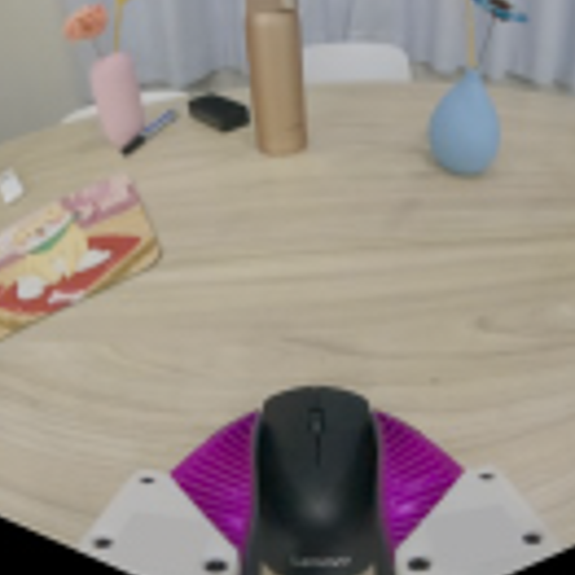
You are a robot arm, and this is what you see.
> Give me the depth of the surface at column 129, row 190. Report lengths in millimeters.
Approximately 422 millimeters.
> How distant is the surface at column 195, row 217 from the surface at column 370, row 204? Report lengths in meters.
It comes to 0.178 meters.
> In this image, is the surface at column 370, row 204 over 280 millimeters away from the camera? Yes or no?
yes
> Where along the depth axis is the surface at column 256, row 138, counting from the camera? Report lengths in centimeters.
It's about 45.5 centimeters away.
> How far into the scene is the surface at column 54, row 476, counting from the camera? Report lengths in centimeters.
19.6 centimeters.
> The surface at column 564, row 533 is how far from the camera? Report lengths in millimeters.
About 143 millimeters.
